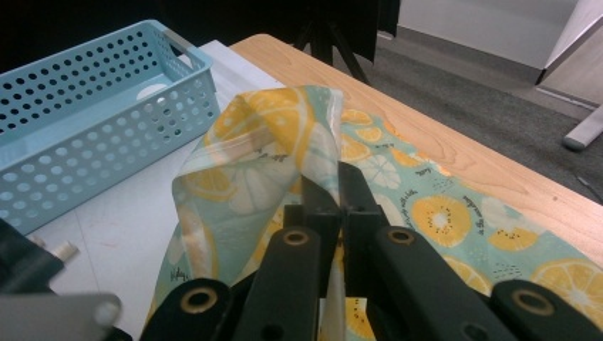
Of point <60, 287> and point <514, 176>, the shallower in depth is point <60, 287>.
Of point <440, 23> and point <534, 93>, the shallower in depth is point <534, 93>.
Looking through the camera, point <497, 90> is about one hundred thirty-six centimetres away.
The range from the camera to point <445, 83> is one hundred forty-three centimetres.
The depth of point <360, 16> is one hundred twenty-six centimetres.
